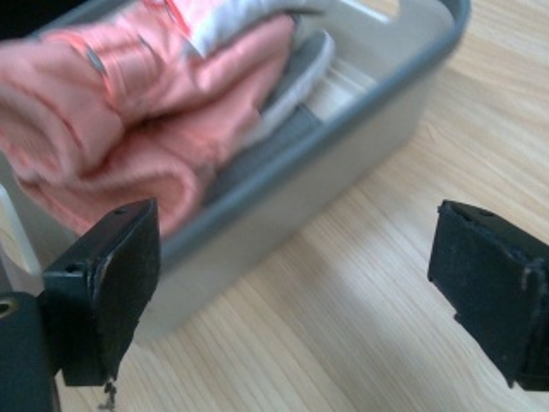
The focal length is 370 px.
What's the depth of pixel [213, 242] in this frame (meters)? It's roughly 0.168 m from the lens.
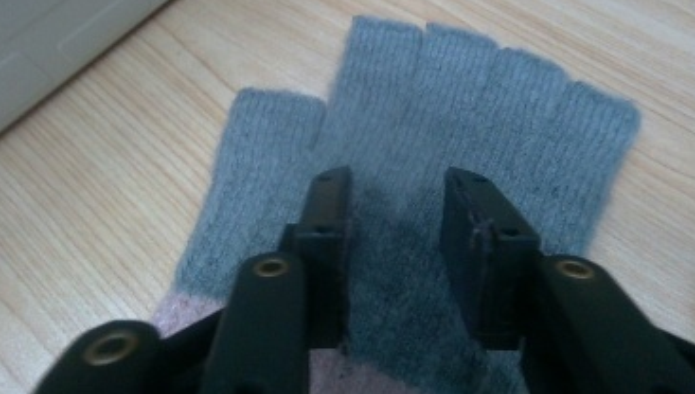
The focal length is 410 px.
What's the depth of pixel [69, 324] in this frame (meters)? It's roughly 0.111 m from the lens.
